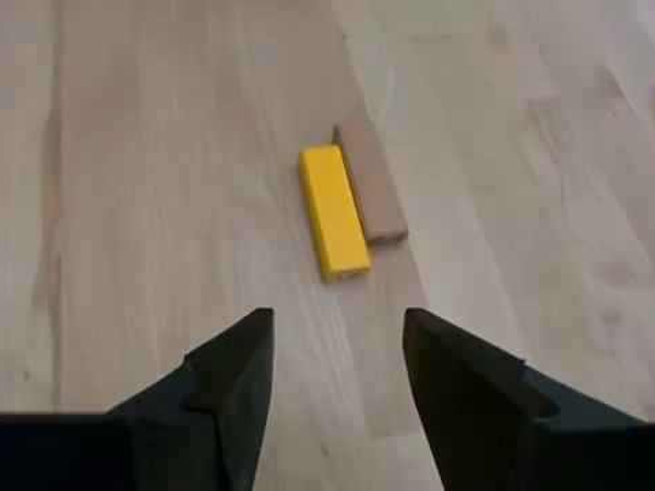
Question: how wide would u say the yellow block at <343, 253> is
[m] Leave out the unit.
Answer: 0.025

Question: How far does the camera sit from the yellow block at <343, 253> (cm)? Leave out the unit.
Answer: 22.8

